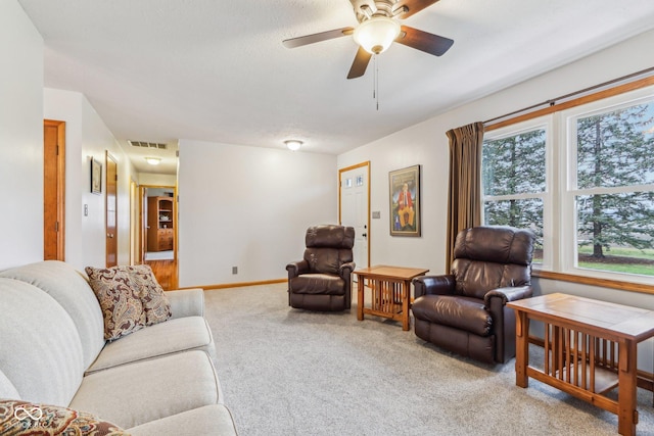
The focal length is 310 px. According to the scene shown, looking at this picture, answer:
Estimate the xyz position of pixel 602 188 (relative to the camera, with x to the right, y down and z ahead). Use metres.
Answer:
(2.22, -0.24, 2.47)

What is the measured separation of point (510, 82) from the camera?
2.96 m

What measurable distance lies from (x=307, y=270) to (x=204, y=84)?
2476 mm

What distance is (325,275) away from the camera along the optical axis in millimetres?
3844

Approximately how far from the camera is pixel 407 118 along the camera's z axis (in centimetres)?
403

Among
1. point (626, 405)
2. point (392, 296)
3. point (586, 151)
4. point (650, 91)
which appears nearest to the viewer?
point (626, 405)

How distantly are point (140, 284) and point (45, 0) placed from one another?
1.82 metres

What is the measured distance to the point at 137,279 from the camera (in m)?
2.06

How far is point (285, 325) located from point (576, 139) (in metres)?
3.25

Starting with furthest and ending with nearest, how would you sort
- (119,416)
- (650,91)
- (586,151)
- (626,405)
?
(586,151) → (650,91) → (626,405) → (119,416)

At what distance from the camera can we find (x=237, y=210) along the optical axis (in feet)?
17.4

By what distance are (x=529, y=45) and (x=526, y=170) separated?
1186 millimetres

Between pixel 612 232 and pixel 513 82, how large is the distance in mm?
1593

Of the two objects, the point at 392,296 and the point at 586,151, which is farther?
the point at 392,296

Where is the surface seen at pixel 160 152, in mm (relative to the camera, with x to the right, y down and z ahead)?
(-3211, -1265, 5910)

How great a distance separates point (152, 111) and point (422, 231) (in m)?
3.71

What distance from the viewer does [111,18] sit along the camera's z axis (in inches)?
78.7

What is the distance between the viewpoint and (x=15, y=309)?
3.40 ft

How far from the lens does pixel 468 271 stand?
9.75 feet

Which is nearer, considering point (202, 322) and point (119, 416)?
point (119, 416)

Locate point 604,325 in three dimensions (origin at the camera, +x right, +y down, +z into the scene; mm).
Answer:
(1525, 590, 1680)

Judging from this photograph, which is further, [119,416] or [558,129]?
[558,129]

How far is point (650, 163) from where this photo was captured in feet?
7.32
